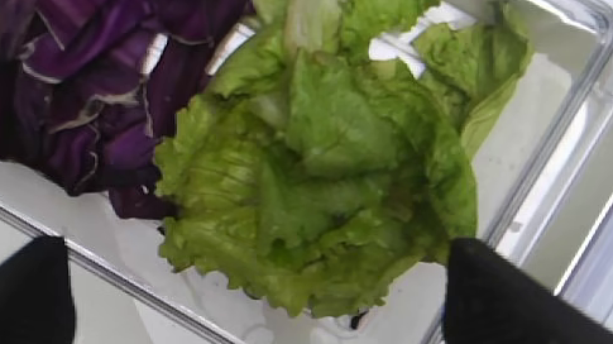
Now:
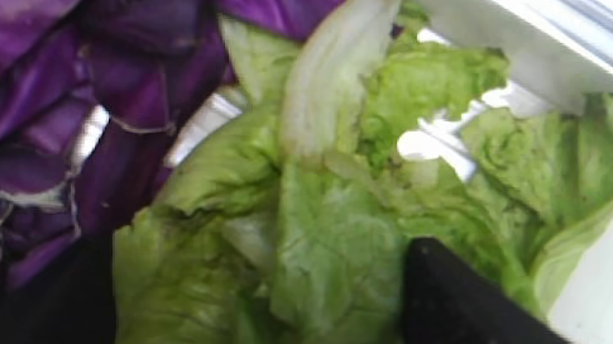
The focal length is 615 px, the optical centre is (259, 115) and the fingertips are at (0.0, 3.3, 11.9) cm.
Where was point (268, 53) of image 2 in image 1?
out of view
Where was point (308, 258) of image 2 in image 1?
[310, 111]
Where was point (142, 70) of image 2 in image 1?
[190, 3]
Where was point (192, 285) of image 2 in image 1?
[229, 152]
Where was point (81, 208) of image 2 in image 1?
[151, 102]
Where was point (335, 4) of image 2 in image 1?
out of view
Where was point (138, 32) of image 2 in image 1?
out of view
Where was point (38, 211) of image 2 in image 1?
[121, 107]
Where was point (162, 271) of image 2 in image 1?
[209, 138]
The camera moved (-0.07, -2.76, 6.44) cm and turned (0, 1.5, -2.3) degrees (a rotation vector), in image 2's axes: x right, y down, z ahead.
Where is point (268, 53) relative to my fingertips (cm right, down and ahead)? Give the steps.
In image 1: out of view, so can't triangulate
Depth ~ 14.3 cm
Right of the camera = (x - centre x) * depth / focal length = (268 - 259) * 14.3 / 615 = 0.2 cm
Down from the camera = (y - centre y) * depth / focal length = (53 - 115) * 14.3 / 615 = -1.4 cm
Offset = (right, down, depth) - fingertips = (0.2, -1.4, 14.3) - (0.0, 3.3, 11.9) = (0.2, -4.7, 2.4) cm
Between the fingers? no
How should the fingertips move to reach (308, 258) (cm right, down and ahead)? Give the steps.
In image 1: (310, 111)
Lens distortion: small
Corrected for the turn = (310, 111) rotated by (0, -1.5, 2.3) degrees = (294, 113)
Shift in y = 113 - 258 = -145 px
Pixels from centre = 113 - 115 = -2 px
Depth = (focal length * move down - pixels from centre * move ahead) / shift = (615 * (-2.76) - (-2) * 6.44) / (-145) = (-1697.4 - (-12.88)) / (-145) = -1684.52 / (-145) = 11.6 cm
Right of the camera = (x - centre x) * depth / focal length = (308 - 259) * 11.6 / 615 = 0.9 cm
Down from the camera = (y - centre y) * depth / focal length = (258 - 115) * 11.6 / 615 = 2.7 cm
Offset = (right, down, depth) - fingertips = (0.9, 2.7, 11.6) - (0.0, 3.3, 11.9) = (0.9, -0.6, -0.3) cm
Between the fingers? yes
